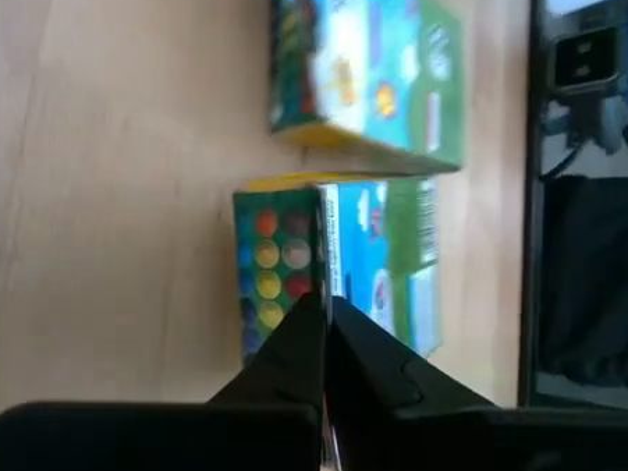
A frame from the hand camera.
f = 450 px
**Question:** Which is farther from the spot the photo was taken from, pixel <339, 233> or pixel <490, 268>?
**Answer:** Pixel <490, 268> is further away.

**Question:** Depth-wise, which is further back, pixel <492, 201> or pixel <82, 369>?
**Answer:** Pixel <492, 201> lies farther out.

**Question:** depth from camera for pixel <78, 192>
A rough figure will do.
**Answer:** About 10 cm from the camera.

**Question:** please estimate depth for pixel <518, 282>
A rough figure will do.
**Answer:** Estimated at 32 cm.

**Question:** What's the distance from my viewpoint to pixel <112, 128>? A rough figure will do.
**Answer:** About 11 cm.

